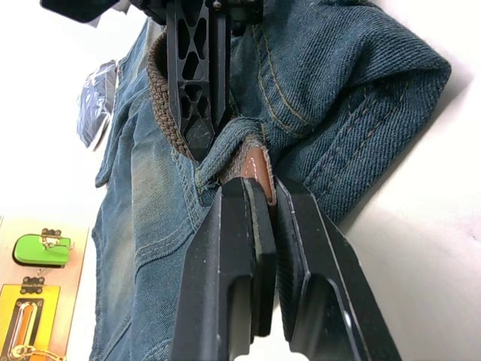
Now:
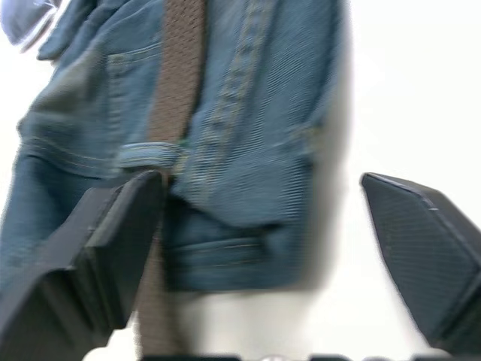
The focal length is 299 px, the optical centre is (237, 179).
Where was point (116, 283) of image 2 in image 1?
on the gripper
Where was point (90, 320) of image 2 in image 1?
on the gripper
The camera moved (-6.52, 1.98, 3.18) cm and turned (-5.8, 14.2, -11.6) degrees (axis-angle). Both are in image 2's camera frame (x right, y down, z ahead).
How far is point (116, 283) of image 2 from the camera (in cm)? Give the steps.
Match in image 1: it moves with the camera, so can't triangulate
Depth ~ 6.3 cm
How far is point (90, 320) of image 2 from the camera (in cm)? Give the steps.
Match in image 1: it moves with the camera, so can't triangulate
Depth ~ 6.2 cm
